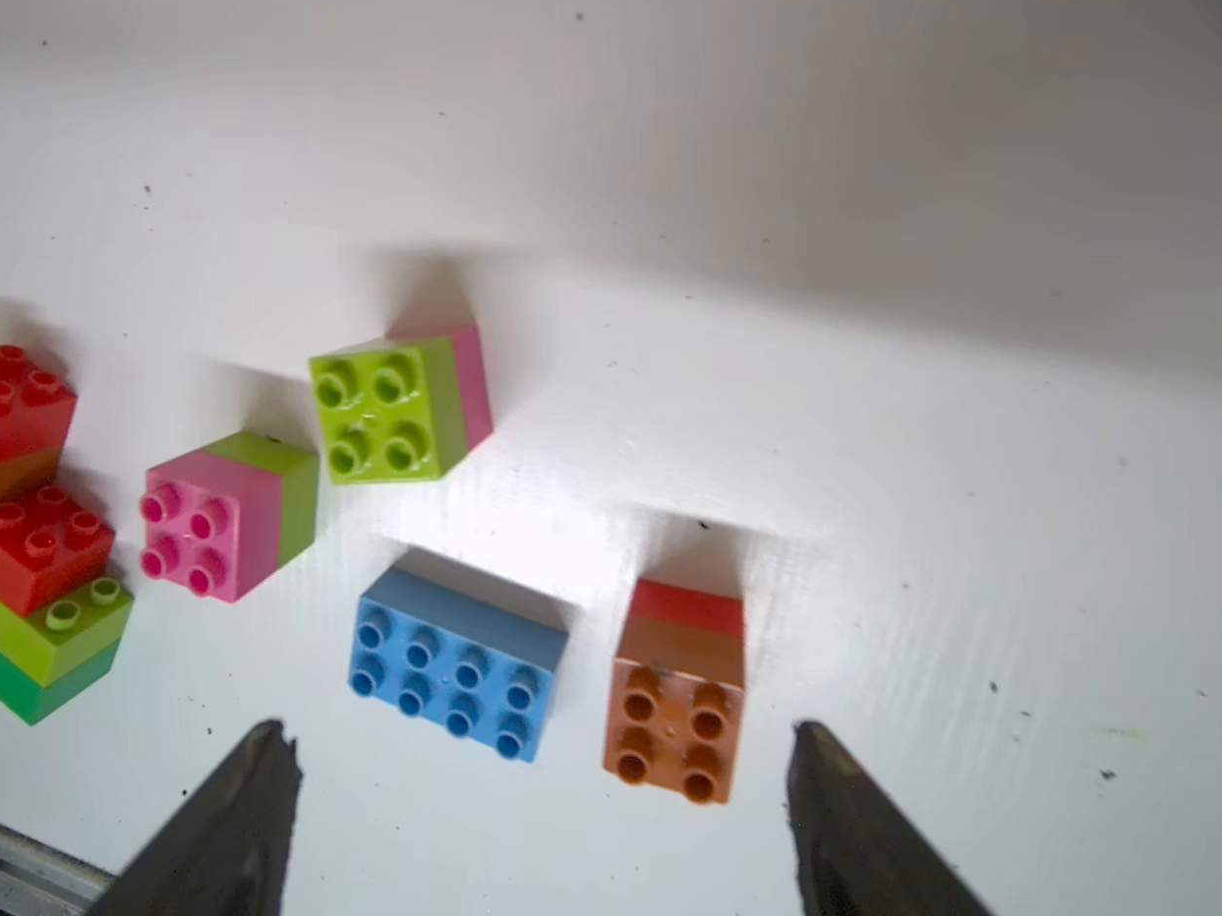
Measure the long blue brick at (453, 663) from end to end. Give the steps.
Real size: about 6.1 cm
Edges: (355, 625), (550, 700)
Size in the image = sqrt((550 - 355)^2 + (700 - 625)^2) = 209 px
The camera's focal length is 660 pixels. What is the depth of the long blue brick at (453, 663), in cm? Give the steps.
Depth = focal length * real size / size in the image = 660 * 6.1 / 209 = 19.3 cm
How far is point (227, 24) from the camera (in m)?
0.190
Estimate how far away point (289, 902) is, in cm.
25.7
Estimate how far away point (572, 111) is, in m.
0.172
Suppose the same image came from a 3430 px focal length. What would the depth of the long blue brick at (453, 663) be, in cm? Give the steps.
Depth = focal length * real size / size in the image = 3430 * 6.1 / 209 = 100.1 cm
